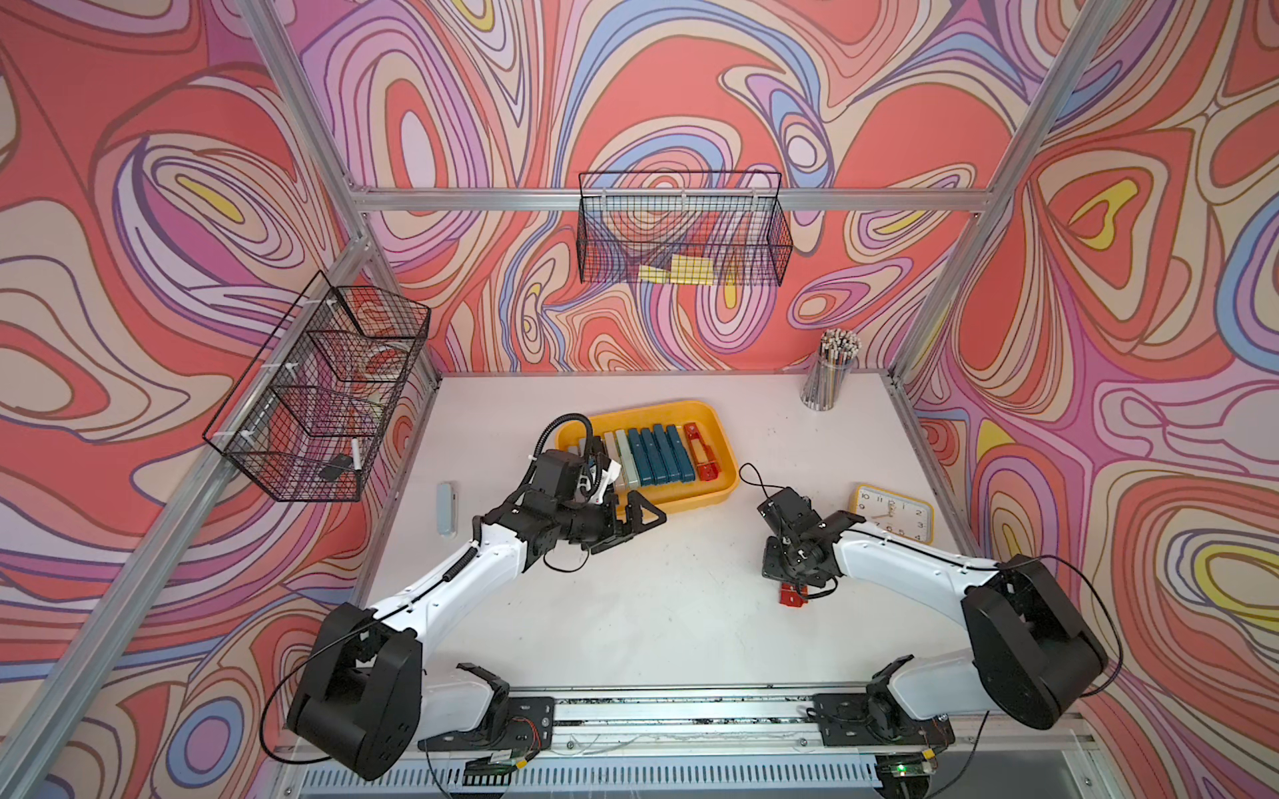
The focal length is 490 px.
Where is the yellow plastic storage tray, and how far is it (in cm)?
(716, 421), 105.7 cm
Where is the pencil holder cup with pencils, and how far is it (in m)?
(839, 348), 1.026 m
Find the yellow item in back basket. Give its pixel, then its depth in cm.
(681, 265), 92.5 cm
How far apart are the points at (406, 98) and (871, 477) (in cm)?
114.7
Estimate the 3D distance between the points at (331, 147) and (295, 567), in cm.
70.6
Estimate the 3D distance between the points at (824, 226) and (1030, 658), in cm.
82.2
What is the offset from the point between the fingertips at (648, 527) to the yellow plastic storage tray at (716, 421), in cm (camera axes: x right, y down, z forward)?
14.9, -17.5, 25.2
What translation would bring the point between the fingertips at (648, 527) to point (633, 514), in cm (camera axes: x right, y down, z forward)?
-2.3, -3.8, -9.2
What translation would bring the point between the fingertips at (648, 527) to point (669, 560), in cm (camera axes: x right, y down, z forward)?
4.0, 9.0, 11.7
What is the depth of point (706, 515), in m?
0.971
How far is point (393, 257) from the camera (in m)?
1.015
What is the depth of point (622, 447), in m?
1.041
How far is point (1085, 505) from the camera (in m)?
0.738
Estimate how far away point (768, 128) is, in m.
0.858
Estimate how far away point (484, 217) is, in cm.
96.2
